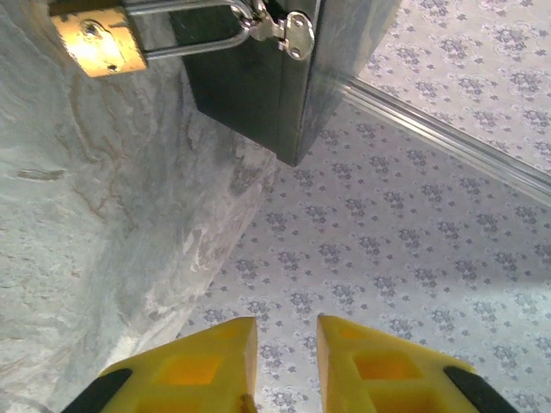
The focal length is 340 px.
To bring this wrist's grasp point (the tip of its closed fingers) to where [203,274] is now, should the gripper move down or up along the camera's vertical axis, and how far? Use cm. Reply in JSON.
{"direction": "down", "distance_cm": 7.0}

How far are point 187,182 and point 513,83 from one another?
0.59m

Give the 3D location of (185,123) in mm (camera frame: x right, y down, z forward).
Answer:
(-69, -61, 247)

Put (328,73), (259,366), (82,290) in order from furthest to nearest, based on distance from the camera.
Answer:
(259,366)
(82,290)
(328,73)

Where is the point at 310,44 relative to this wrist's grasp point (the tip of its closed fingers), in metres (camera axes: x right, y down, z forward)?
(0.011, -0.101, 0.043)

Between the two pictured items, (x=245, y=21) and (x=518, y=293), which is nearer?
(x=245, y=21)

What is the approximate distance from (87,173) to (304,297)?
55.6cm

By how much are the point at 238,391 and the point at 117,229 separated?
20.9cm

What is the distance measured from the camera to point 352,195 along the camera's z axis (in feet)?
2.42

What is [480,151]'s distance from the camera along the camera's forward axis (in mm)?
742

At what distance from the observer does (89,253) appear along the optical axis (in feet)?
0.73

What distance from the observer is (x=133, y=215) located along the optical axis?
9.85 inches

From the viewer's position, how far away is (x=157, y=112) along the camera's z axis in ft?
0.69

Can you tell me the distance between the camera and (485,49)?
0.55 meters

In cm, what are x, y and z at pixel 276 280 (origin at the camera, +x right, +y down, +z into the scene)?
(-0.6, 15.0, 68.7)

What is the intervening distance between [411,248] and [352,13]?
24.62 inches

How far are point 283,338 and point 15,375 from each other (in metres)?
0.49

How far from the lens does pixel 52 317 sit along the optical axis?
0.22 meters

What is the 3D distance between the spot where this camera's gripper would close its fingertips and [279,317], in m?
0.60

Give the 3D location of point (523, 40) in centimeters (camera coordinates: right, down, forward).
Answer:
(37.3, -25.5, 51.3)

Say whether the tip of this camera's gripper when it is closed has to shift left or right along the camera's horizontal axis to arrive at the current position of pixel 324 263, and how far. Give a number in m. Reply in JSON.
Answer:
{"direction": "right", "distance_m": 0.090}

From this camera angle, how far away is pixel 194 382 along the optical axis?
71mm

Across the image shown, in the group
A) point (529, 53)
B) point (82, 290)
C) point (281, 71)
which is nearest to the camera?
point (281, 71)

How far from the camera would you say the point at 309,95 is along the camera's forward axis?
0.559 feet

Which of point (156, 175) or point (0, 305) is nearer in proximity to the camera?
point (0, 305)

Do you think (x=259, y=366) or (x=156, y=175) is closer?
(x=156, y=175)

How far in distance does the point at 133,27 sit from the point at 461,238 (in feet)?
2.44
